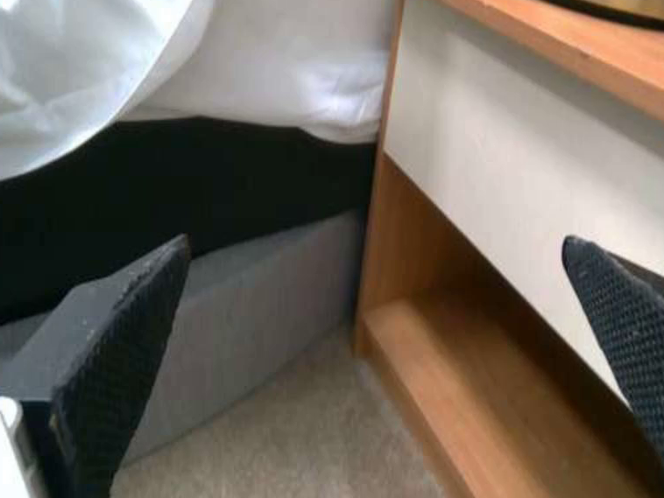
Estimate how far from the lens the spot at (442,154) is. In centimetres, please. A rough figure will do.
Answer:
44 centimetres
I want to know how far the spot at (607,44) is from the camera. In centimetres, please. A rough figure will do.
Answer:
30 centimetres
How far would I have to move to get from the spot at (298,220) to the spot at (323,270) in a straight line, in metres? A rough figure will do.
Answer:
0.08 metres
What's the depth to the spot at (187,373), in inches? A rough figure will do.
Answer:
20 inches
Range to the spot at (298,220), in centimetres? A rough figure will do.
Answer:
56 centimetres
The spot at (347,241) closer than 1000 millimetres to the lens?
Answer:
yes
